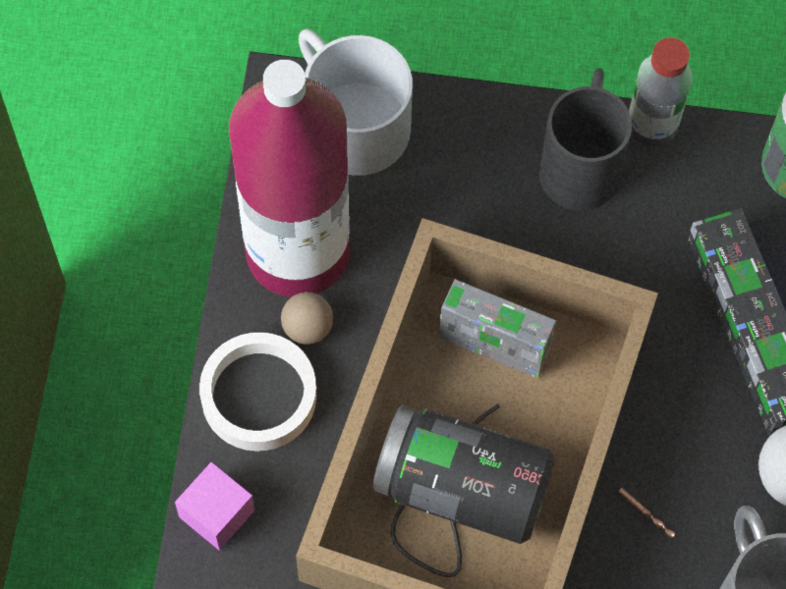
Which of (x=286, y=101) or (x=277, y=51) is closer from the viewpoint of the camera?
(x=286, y=101)

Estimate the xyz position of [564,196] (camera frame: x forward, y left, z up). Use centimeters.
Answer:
(184.8, -14.5, 8.3)

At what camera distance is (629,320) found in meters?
1.79

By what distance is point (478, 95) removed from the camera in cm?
190.7

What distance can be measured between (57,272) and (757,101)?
0.86 meters

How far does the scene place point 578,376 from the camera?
5.928 ft

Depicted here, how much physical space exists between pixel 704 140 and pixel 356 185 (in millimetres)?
304

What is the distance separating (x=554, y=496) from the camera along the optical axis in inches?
69.61

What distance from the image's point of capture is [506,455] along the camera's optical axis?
169.7 centimetres

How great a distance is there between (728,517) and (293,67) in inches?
20.65

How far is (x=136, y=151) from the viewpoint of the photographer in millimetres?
2601

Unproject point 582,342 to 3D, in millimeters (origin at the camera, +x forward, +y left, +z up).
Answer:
(1818, -157, -40)

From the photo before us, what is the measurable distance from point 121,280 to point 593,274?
35.88 inches

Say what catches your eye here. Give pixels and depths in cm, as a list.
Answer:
- bottle (292, 181): 162.0 cm

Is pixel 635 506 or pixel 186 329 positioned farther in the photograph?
pixel 186 329

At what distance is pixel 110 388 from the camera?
2490mm

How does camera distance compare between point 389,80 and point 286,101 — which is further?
point 389,80

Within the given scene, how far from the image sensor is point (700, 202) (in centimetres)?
187.0
